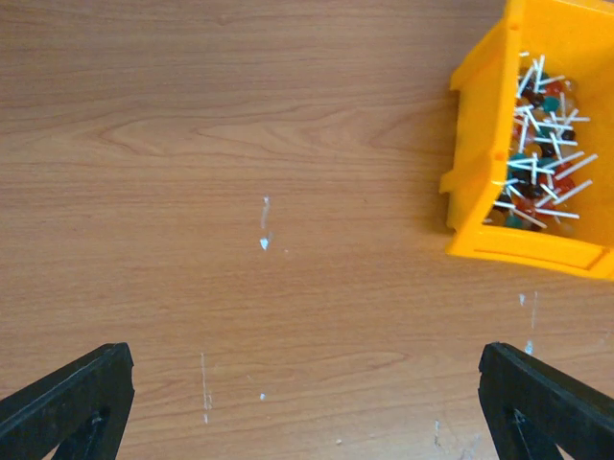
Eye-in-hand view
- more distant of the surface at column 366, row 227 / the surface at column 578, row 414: the surface at column 366, row 227
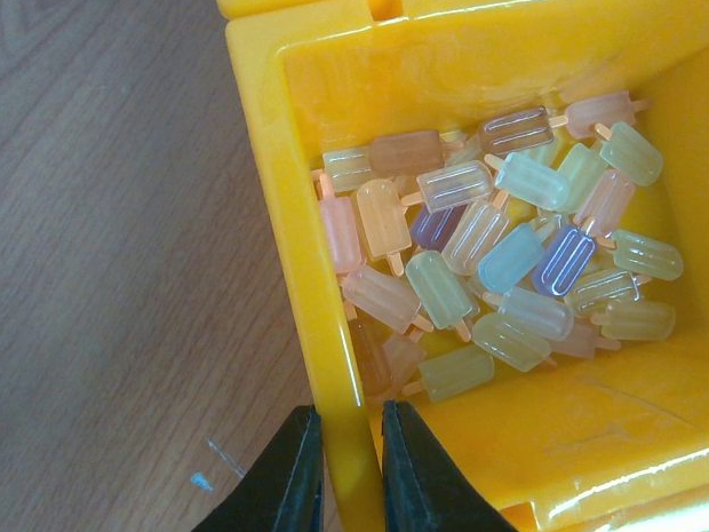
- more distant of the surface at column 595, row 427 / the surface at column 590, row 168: the surface at column 590, row 168
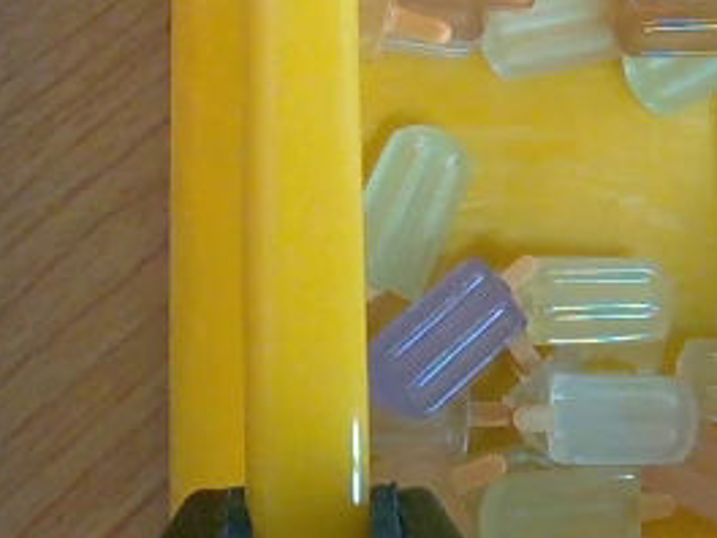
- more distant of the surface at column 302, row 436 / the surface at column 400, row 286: the surface at column 400, row 286
